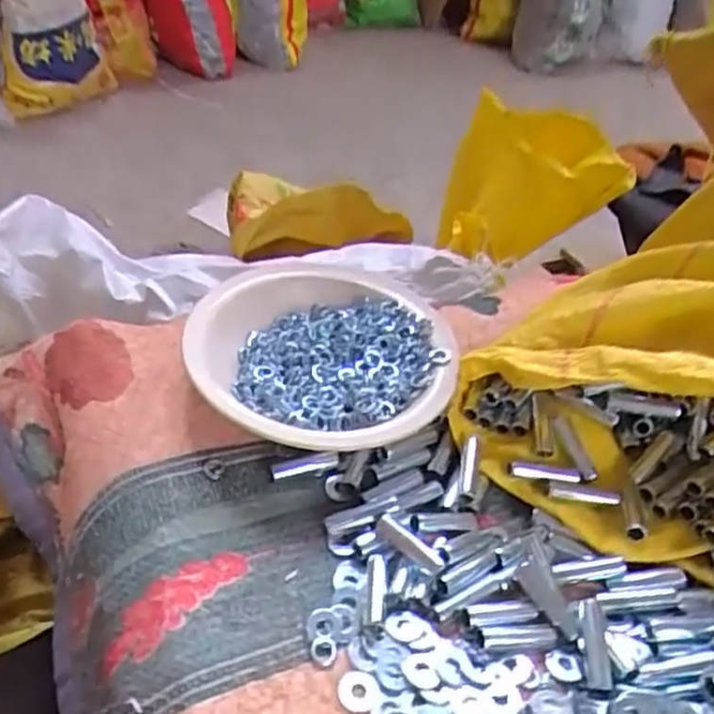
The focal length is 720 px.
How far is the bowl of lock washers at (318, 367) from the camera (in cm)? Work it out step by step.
Opposite edges: (182, 333), (458, 376)
Physical size ≈ 18.4 cm
Size in pixels = sqrt((458 - 182)^2 + (376 - 333)^2) = 279 px
Distance = focal length * physical size / size in pixels = 720 * 18.4 / 279 = 47.5 cm
